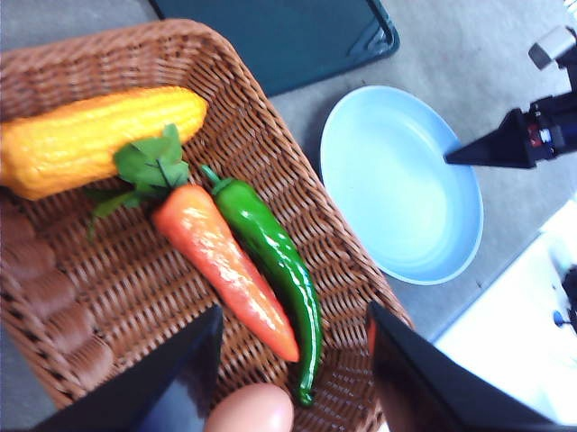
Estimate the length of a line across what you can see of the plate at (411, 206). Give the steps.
Actual size ≈ 20.5 cm
Edges: (347, 95), (462, 270)
Size in the image = √((462 − 347)² + (270 − 95)²) = 209 px
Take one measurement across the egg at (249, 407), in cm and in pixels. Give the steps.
Actual size ≈ 4.8 cm
Edges: (215, 407), (292, 407)
Size in the image = 292 − 215 = 77 px
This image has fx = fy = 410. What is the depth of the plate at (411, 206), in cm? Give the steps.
Distance = focal length × actual size ÷ size in the image = 410 × 20.5 ÷ 209 = 40.2 cm
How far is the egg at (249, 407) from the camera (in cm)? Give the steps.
Distance = focal length × actual size ÷ size in the image = 410 × 4.8 ÷ 77 = 25.6 cm
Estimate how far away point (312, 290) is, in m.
0.300
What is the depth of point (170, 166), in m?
0.260
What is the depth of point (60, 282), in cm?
23.9
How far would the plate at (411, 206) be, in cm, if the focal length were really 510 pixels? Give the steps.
Distance = focal length × actual size ÷ size in the image = 510 × 20.5 ÷ 209 = 50.0 cm
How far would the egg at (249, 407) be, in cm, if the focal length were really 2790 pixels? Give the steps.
Distance = focal length × actual size ÷ size in the image = 2790 × 4.8 ÷ 77 = 173.9 cm
